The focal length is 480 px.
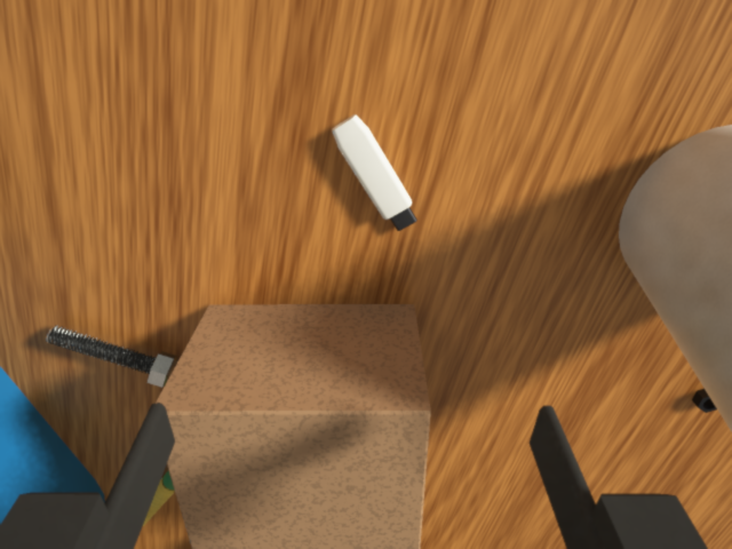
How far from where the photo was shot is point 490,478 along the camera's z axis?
24.4cm

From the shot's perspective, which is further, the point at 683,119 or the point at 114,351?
the point at 114,351

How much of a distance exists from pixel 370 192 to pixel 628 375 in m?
0.143

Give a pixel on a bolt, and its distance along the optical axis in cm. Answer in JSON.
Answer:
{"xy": [114, 353], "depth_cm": 19.7}

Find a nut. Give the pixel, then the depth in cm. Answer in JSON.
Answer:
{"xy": [703, 400], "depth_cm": 21.1}

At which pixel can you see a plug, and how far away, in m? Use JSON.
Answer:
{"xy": [374, 172], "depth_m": 0.162}

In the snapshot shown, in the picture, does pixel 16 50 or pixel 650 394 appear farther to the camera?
pixel 650 394

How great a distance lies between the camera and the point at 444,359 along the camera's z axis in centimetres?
20.8

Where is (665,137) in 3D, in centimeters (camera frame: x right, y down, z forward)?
(10.1, -4.6, 16.2)

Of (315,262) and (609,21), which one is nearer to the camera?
(609,21)

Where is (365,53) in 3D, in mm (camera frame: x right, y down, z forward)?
(0, -69, 150)

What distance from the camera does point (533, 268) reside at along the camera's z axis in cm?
18.6

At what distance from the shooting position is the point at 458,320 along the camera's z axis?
0.198 meters

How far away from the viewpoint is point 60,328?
194mm

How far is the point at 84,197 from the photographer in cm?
17.3

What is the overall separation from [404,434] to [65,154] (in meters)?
0.147

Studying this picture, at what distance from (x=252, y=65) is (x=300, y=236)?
60 mm

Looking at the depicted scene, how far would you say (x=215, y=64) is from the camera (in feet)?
0.499

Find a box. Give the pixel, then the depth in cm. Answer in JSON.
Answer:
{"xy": [301, 428], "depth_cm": 14.4}

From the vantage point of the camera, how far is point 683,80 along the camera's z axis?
6.05 inches

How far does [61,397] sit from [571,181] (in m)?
0.234
